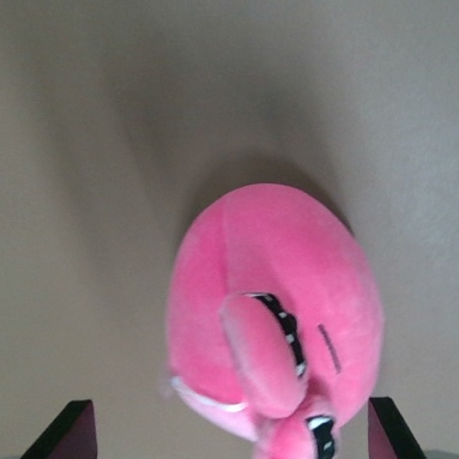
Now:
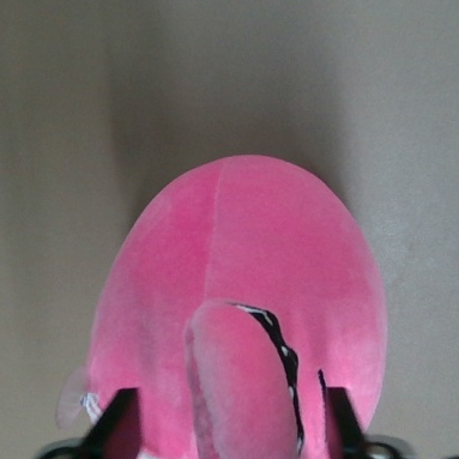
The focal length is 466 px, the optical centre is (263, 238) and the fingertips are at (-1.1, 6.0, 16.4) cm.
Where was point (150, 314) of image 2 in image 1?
[199, 314]
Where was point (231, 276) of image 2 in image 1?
[244, 276]
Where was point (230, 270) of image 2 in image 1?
[243, 272]
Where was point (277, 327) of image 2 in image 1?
[276, 302]
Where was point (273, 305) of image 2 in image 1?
[275, 288]
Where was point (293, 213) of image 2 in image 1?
[279, 224]
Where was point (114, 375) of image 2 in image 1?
[187, 361]
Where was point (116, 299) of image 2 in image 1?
[177, 310]
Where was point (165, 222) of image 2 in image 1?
[196, 251]
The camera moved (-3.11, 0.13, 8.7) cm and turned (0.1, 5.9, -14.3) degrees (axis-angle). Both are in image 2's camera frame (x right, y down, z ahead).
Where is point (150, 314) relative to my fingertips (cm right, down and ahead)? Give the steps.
Match in image 1: (199, 314)
Lens distortion: small
Corrected for the turn = (199, 314) rotated by (-0.1, -5.9, 14.3) degrees = (132, 292)
Parallax in y = 292 - 314 = -22 px
Pixels from centre = 292 - 238 = 54 px
Depth = (focal length · move down - pixels from centre · move ahead) / parallax = (466 · 0.13 - 54 · 8.7) / (-22) = (60.58 - 469.8) / (-22) = -409.22 / (-22) = 18.6 cm
Right of the camera = (x - centre x) · depth / focal length = (150 - 263) · 18.6 / 466 = -4.5 cm
Down from the camera = (y - centre y) · depth / focal length = (314 - 238) · 18.6 / 466 = 3.0 cm
From the fingertips = (right, down, depth) - fingertips = (-4.5, 3.0, 18.6) - (-1.1, 6.0, 16.4) = (-3.4, -3.0, 2.2) cm
If I closed now, would that point be between the fingertips? no
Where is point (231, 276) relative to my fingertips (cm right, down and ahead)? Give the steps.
Match in image 1: (244, 276)
Lens distortion: small
Corrected for the turn = (244, 276) rotated by (-0.1, -5.9, 14.3) degrees = (187, 265)
Parallax in x = 187 - 231 = -44 px
Pixels from centre = 187 - 263 = -76 px
Depth = (focal length · move right - pixels from centre · move ahead) / parallax = (466 · (-3.11) - (-76) · 8.7) / (-44) = (-1449.26 - (-661.2)) / (-44) = -788.06 / (-44) = 17.9 cm
Right of the camera = (x - centre x) · depth / focal length = (231 - 263) · 17.9 / 466 = -1.2 cm
Down from the camera = (y - centre y) · depth / focal length = (276 - 238) · 17.9 / 466 = 1.5 cm
From the fingertips = (right, down, depth) - fingertips = (-1.2, 1.5, 17.9) - (-1.1, 6.0, 16.4) = (-0.1, -4.5, 1.5) cm
If I closed now, would that point be between the fingertips? no
